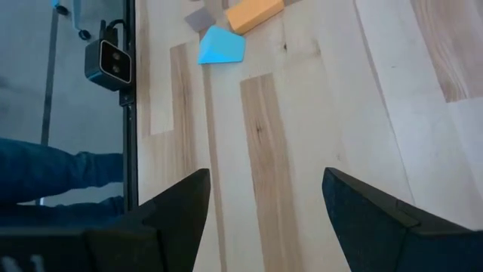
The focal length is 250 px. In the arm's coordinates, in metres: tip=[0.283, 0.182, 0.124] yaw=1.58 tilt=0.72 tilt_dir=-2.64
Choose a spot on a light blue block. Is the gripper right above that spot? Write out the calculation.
Light blue block: at (222, 45)
Where the gripper would land: (309, 192)
Error right in the image ≈ -0.080 m
Error up in the image ≈ 0.157 m
Image right, in the arm's axes = (cos(yaw), sin(yaw)) = (cos(1.58), sin(1.58)) = (-0.009, 1.000)
Image up, in the arm's axes = (-sin(yaw), cos(yaw)) = (-1.000, -0.009)
Move = error right × image right + error up × image up = -0.080 × (-0.009, 1.000) + 0.157 × (-1.000, -0.009) = (-0.156, -0.081) m
Target = tip + move = (0.283, 0.182) + (-0.156, -0.081) = (0.127, 0.101) m
Length of the move = √((-0.156)² + (-0.081)²) = 0.176 m
Lined up (within 0.02 m)? 0.176 ≥ 0.02, so no
